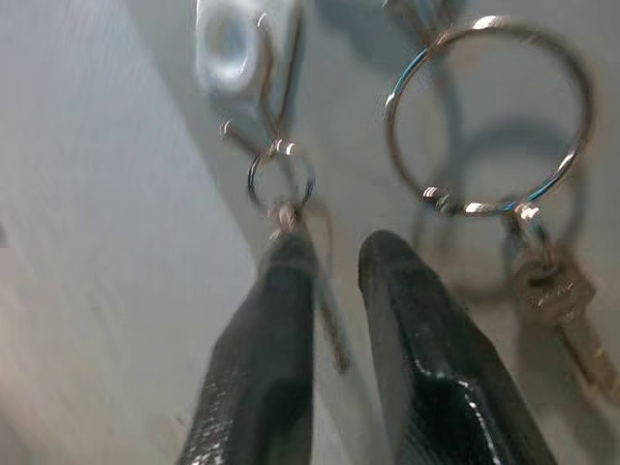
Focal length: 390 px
ok so the spot at (400, 48) and the spot at (583, 137), which one is further away from the camera in this shot
the spot at (400, 48)
In this image, is the spot at (121, 82) over 10 inches away from the camera? Return a boolean.
false
What distance is the spot at (139, 93) from the camera at?
approximately 7.8 inches
Of the spot at (617, 298) and the spot at (344, 65), which is a longer way from the camera?
the spot at (344, 65)
What's the z-distance of the spot at (465, 46) from the camera?
approximately 3.5 inches
